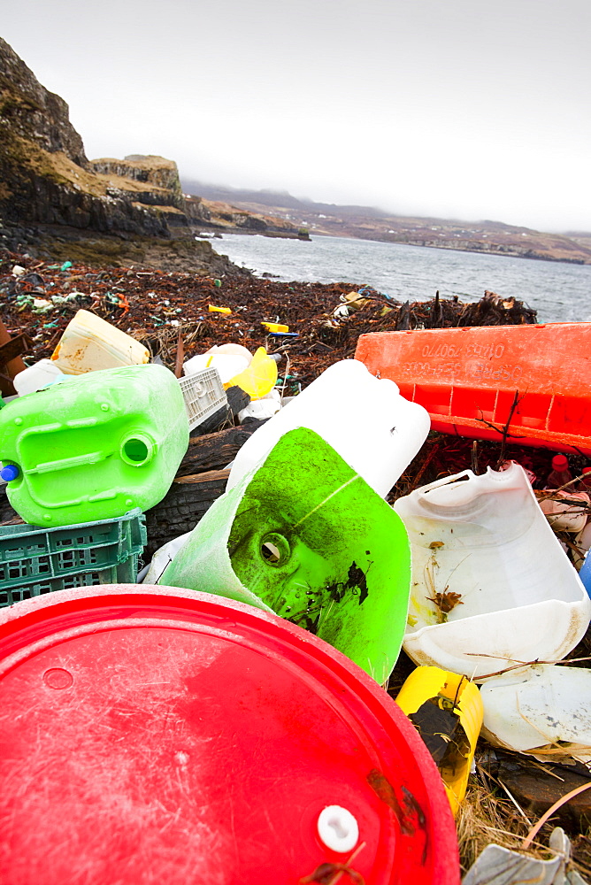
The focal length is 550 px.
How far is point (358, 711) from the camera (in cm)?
46.8
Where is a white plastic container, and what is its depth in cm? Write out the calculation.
Location: (348, 425)
Edge pixels: (256, 430), (429, 419)
Span in pixels = sqrt((429 - 256)**2 + (430 - 419)**2) = 173 px
Real span ~ 27.8 cm
Depth = focal length * real span / span in pixels = 550 * 27.8 / 173 = 88.4 cm
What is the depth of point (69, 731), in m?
0.398
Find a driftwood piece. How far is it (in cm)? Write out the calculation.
Location: (215, 449)
Edge pixels: (176, 473), (261, 422)
Span in pixels = sqrt((261 - 176)**2 + (473 - 422)**2) = 99 px
Real span ~ 20.4 cm
Depth = focal length * real span / span in pixels = 550 * 20.4 / 99 = 113.3 cm
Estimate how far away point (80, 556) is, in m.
0.724
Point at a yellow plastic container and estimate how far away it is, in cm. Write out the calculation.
Location: (446, 723)
Edge pixels: (430, 666), (455, 813)
Span in pixels = sqrt((455 - 430)**2 + (813 - 666)**2) = 149 px
Real span ~ 17.8 cm
Depth = focal length * real span / span in pixels = 550 * 17.8 / 149 = 65.7 cm
